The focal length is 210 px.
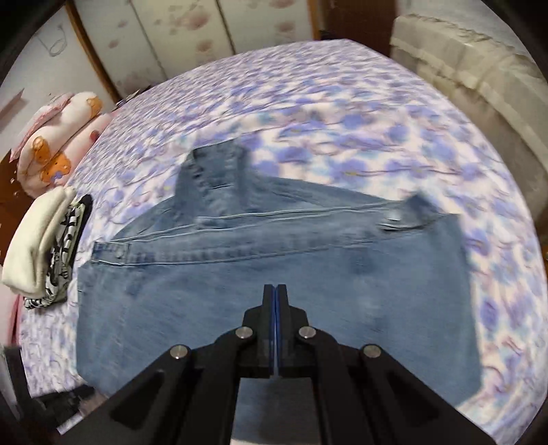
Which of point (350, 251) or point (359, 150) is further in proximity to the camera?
point (359, 150)

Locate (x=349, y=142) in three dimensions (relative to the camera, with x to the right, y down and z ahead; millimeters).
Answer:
(119, -147, 295)

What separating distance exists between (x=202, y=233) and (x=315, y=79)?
0.51 m

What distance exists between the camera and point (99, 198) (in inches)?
15.93

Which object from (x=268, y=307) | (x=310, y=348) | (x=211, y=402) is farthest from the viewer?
(x=268, y=307)

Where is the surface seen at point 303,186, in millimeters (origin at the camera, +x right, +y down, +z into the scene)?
(37, -63, 263)

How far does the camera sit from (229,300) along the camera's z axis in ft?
0.71

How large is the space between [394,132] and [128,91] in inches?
100.66

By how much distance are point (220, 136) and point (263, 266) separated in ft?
0.92

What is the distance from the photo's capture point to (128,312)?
0.23 metres

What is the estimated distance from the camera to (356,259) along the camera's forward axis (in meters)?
0.21

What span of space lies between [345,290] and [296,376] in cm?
14.3

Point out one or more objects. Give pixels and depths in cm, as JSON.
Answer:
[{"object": "jeans", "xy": [245, 277], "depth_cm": 22.7}, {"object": "bed", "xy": [342, 113], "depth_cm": 33.7}]

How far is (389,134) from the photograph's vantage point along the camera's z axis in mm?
290

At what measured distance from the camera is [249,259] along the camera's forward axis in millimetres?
235

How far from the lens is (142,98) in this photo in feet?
2.95

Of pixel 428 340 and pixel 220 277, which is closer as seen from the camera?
pixel 428 340

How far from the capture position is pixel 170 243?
0.885 ft
